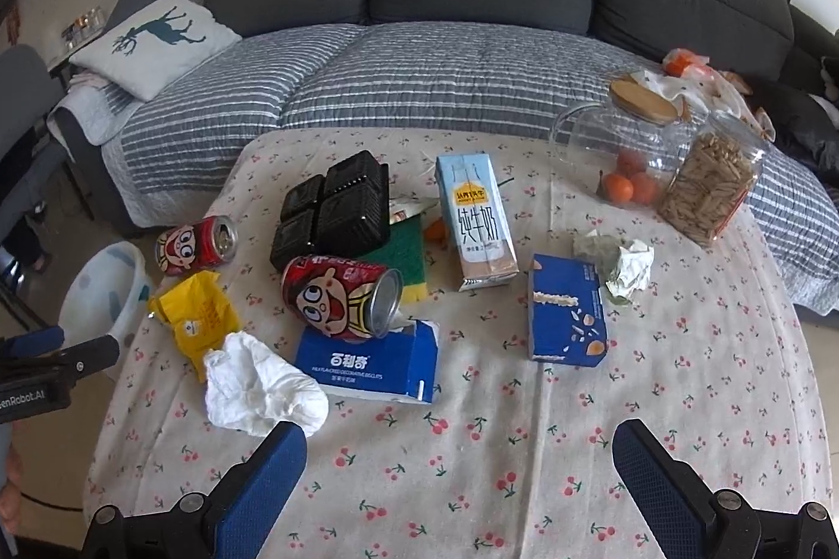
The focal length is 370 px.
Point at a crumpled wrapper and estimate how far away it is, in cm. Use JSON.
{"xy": [622, 264], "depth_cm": 27.6}
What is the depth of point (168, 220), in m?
0.641
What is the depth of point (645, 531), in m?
0.205
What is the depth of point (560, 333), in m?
0.263
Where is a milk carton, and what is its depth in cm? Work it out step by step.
Location: (473, 222)
Opposite edges: (447, 225), (505, 211)
Span in pixels = √((505 − 447)² + (225 − 211)²) = 60 px
Actual span ≈ 5.0 cm
Depth = focal length × actual span ÷ span in pixels = 370 × 5.0 ÷ 60 = 30.8 cm
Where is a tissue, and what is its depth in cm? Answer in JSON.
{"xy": [260, 386], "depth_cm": 22.4}
